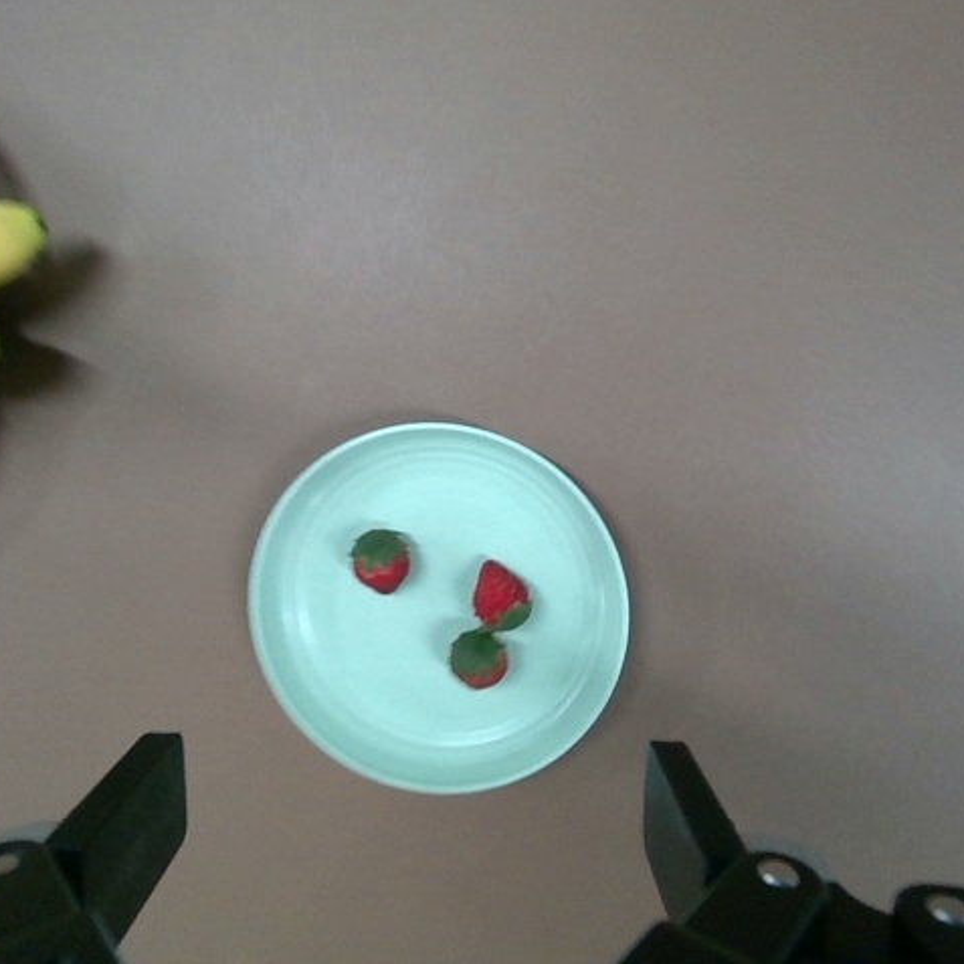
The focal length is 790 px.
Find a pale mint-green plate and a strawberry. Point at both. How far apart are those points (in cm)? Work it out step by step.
Pale mint-green plate: pixel (352, 655), depth ≈ 43.9 cm
Strawberry: pixel (380, 554), depth ≈ 40.3 cm
Difference across the image ≈ 6.3 cm
Depth difference = 43.9 − 40.3 = 3.6 cm
Straight-line distance = √(difference across the image² + depth difference²) = √(6.3² + 3.6²) = 7.3 cm
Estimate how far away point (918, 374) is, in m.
0.385
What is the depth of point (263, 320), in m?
0.422
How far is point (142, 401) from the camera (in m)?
0.437
